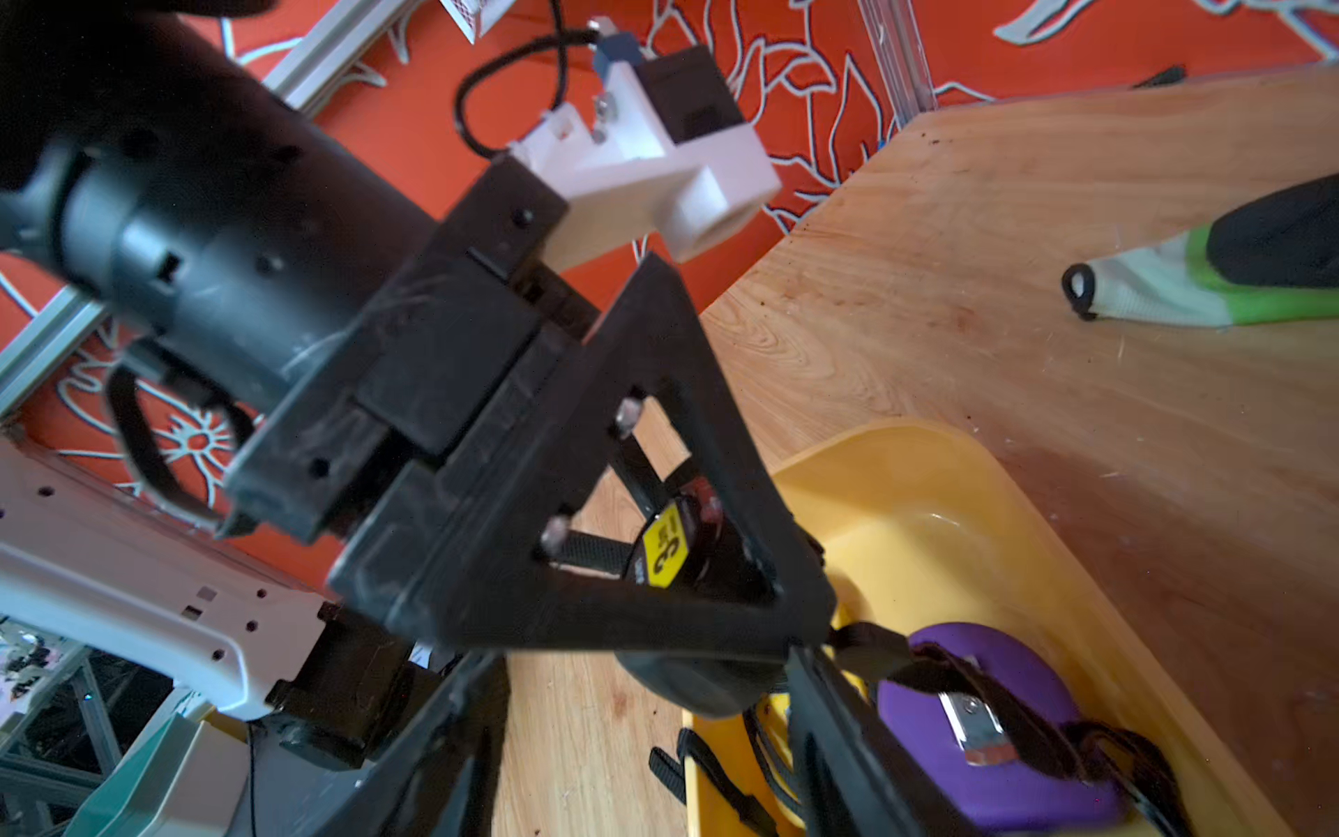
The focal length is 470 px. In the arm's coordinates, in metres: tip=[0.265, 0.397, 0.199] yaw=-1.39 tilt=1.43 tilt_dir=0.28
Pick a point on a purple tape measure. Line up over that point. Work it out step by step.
Purple tape measure: at (946, 727)
Where the gripper would land: (658, 675)
Offset right in the image ≈ 0.034 m
Offset up in the image ≈ 0.034 m (as if seen from straight overhead; perspective puts the point's pixel below the landing spot)
Image right, in the arm's axes = (cos(yaw), sin(yaw)) = (cos(-1.39), sin(-1.39)) = (0.180, -0.984)
Image up, in the arm's axes = (-sin(yaw), cos(yaw)) = (0.984, 0.180)
Move = offset right · image right + offset up · image up = 0.034 · (0.180, -0.984) + 0.034 · (0.984, 0.180) = (0.040, -0.027) m
Goal = tip + move = (0.265, 0.397) + (0.040, -0.027) = (0.305, 0.370) m
Distance to move = √(0.040² + (-0.027)²) = 0.048 m
Lined up before moving (within 0.02 m)? 0.048 ≥ 0.02, so no
